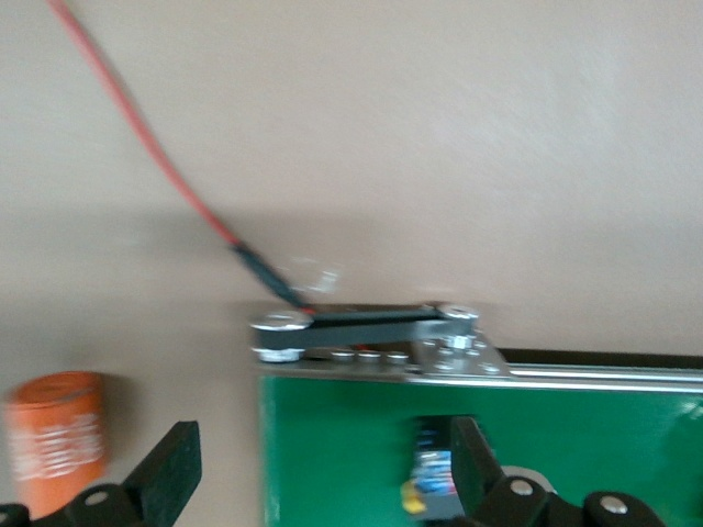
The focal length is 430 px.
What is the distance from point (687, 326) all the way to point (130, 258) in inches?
14.54

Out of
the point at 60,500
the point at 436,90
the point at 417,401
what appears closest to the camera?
the point at 417,401

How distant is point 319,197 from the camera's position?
266 millimetres

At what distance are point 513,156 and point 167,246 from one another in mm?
225

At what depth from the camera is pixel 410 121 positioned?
25.5 cm

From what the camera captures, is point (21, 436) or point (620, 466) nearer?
point (620, 466)

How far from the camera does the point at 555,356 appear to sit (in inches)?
11.25

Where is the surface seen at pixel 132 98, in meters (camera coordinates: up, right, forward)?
(0.103, -0.134, 0.255)

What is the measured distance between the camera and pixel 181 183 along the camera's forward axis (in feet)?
0.87

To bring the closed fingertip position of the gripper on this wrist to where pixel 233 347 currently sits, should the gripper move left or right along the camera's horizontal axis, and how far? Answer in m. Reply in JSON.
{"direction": "left", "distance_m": 0.072}

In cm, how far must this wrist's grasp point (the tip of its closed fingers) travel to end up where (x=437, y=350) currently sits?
9.8

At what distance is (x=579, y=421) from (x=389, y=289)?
129 mm

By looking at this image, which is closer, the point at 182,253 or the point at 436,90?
the point at 436,90

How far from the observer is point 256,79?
25.2 cm

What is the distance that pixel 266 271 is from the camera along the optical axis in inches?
10.82

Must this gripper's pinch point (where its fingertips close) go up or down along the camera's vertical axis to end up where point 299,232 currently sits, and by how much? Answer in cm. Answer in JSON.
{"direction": "up", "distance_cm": 8.5}

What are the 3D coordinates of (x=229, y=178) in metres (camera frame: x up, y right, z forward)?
(0.056, -0.078, 0.265)

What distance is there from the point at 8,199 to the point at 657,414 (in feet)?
1.32

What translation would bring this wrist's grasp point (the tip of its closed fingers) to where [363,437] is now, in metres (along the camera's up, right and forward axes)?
(-0.028, 0.015, 0.061)

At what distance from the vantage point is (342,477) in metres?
0.23

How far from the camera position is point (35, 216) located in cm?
27.2

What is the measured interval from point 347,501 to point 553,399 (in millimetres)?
124

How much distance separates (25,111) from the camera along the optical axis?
0.846 ft

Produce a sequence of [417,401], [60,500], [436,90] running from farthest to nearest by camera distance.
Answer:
1. [60,500]
2. [436,90]
3. [417,401]

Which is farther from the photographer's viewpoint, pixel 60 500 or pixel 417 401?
pixel 60 500

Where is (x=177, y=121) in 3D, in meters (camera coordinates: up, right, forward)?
(0.090, -0.108, 0.258)

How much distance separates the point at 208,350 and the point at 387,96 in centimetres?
20.2
